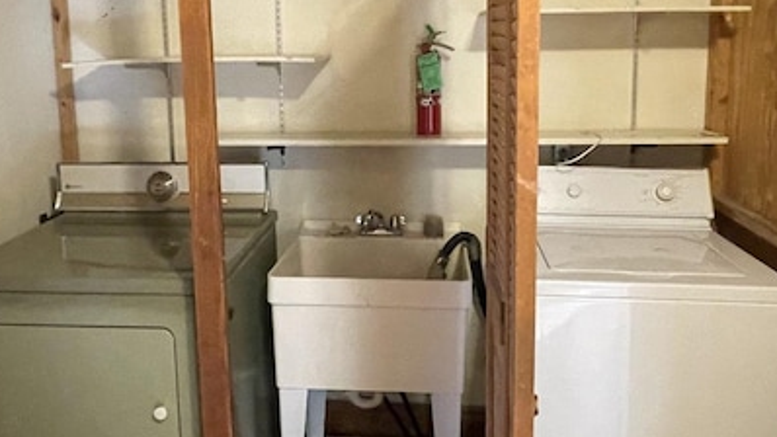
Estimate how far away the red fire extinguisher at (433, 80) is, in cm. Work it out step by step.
Opposite edges: (437, 29), (423, 137)
Real span: about 35.5 cm
Span in pixels = sqrt((437 - 423)^2 + (137 - 29)^2) = 109 px
Focal length: about 670 px
Depth = focal length * real span / span in pixels = 670 * 35.5 / 109 = 218.2 cm
